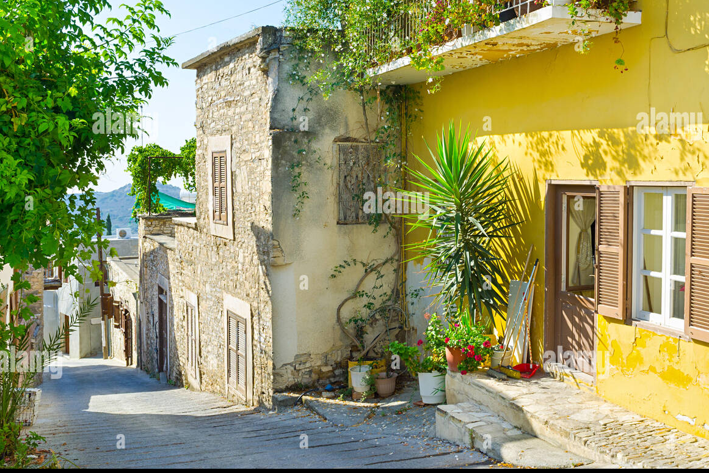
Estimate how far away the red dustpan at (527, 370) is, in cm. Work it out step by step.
Edge pixels: (512, 367), (539, 368)
Actual span ≈ 29.0 cm
Span in pixels = √((539 − 512)² + (368 − 367)²) = 27 px
Focal length ≈ 660 px
Depth = focal length × actual span / span in pixels = 660 × 29.0 / 27 = 708.9 cm
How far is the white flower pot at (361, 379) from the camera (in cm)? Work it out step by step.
Edge pixels: (360, 365), (360, 393)
Actual span ≈ 37.0 cm
Span in pixels = 393 − 365 = 28 px
Depth = focal length × actual span / span in pixels = 660 × 37.0 / 28 = 872.1 cm
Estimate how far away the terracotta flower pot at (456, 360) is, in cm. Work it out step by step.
Edge pixels: (454, 348), (454, 372)
Actual span ≈ 26.6 cm
Span in pixels = 372 − 348 = 24 px
Depth = focal length × actual span / span in pixels = 660 × 26.6 / 24 = 731.5 cm
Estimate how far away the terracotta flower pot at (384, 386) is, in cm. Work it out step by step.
Edge pixels: (384, 372), (384, 398)
Actual span ≈ 33.3 cm
Span in pixels = 398 − 372 = 26 px
Depth = focal length × actual span / span in pixels = 660 × 33.3 / 26 = 845.3 cm
